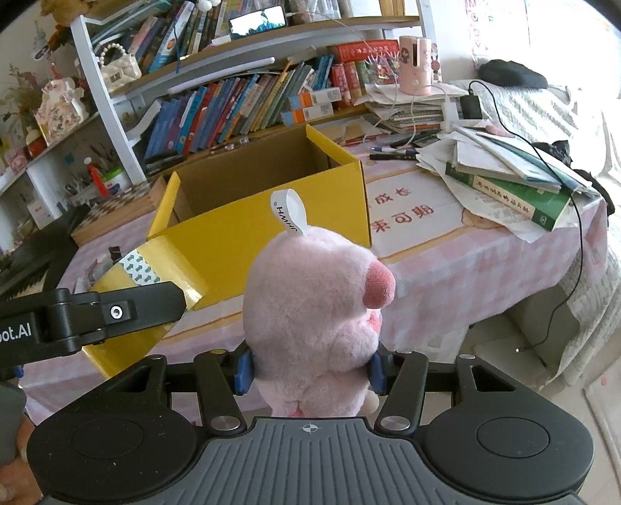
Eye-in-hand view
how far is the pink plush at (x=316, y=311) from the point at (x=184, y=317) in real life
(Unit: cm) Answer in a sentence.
The point at (x=184, y=317) and the pink plush at (x=316, y=311) sit about 29.8 cm from each other.
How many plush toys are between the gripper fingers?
Just one
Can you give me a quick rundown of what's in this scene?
A pink plush toy is in front of the camera, between the dark gripper's fingers. Behind it is a desk with a pink checkered cloth, an open yellow box and piles of papers and books. Shelves full of books are above the desk, and a bright area with light fabric is on the right.
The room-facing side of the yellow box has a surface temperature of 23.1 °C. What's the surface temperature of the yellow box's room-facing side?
23.1 °C
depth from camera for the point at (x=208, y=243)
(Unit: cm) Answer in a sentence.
Looking through the camera, the point at (x=208, y=243) is about 29.5 cm away.
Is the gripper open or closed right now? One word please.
Open
